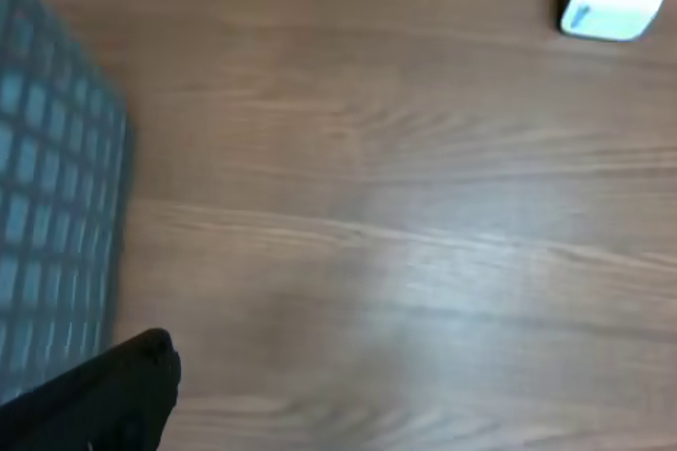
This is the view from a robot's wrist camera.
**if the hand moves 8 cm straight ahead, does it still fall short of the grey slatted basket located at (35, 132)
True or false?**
true

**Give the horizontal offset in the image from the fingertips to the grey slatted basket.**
22.9 cm left

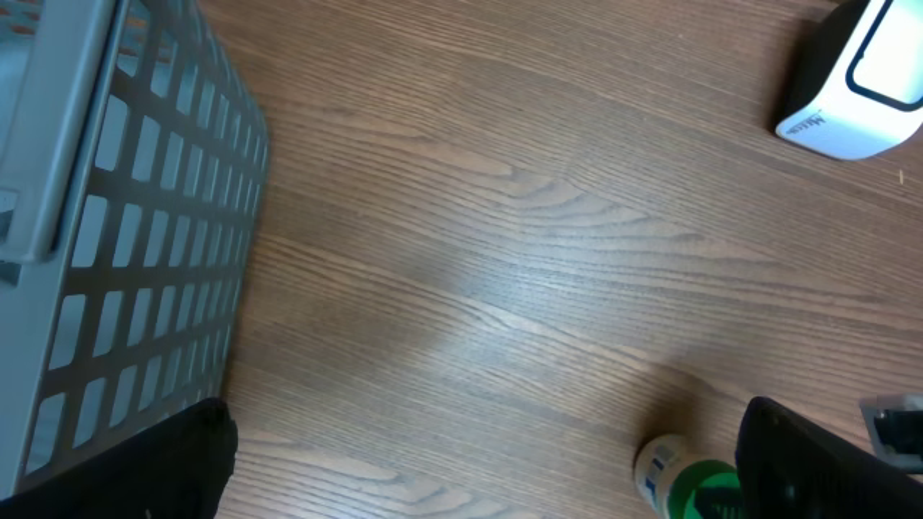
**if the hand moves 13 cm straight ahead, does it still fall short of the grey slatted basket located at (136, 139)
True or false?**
false

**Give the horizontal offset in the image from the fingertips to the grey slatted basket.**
12.2 cm left

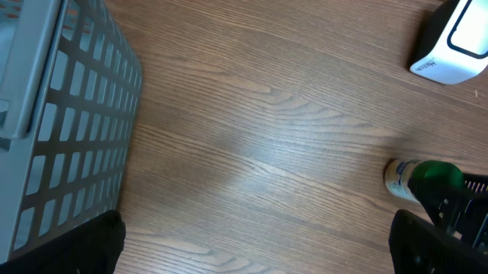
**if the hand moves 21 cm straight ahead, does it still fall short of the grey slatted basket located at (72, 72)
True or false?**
false

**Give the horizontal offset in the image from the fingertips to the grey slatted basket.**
12.1 cm left

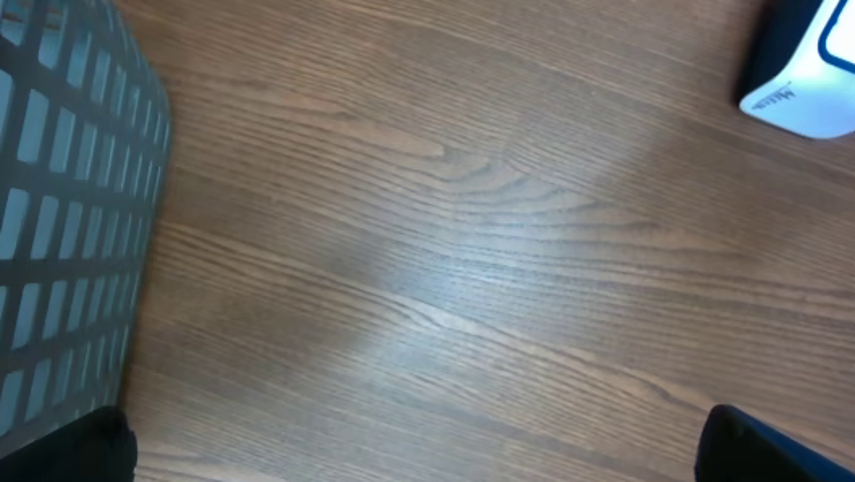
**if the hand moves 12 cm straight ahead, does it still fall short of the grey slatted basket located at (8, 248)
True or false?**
false

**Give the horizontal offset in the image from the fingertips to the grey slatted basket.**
13.3 cm left

